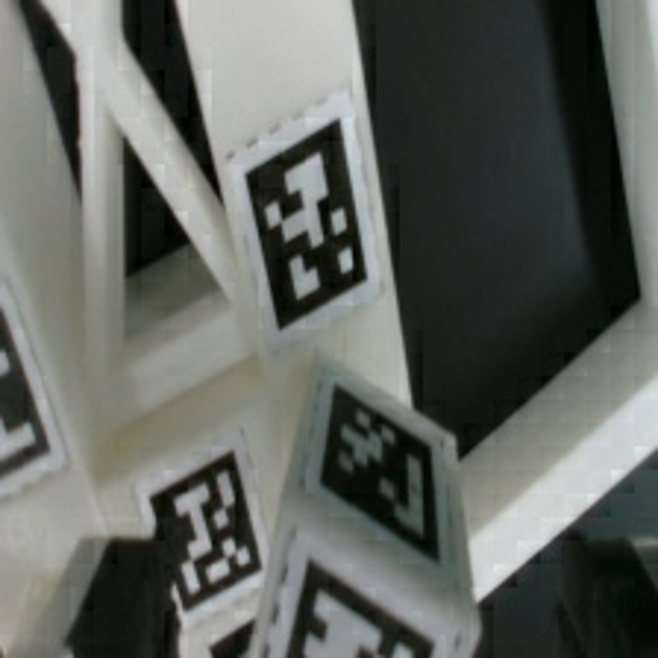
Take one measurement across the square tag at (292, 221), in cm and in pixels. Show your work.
Real size ≈ 2.5 cm
Opposite edges: (246, 229), (368, 210)
Size in the image = √((368 − 246)² + (229 − 210)²) = 123 px
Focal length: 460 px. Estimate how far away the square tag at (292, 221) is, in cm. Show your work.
Distance from the camera = focal length × real size / size in the image = 460 × 2.5 / 123 = 9.3 cm
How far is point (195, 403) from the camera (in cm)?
10.9
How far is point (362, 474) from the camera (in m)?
0.078
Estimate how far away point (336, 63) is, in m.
0.090
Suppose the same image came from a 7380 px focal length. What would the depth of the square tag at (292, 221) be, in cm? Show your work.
Distance from the camera = focal length × real size / size in the image = 7380 × 2.5 / 123 = 150.0 cm
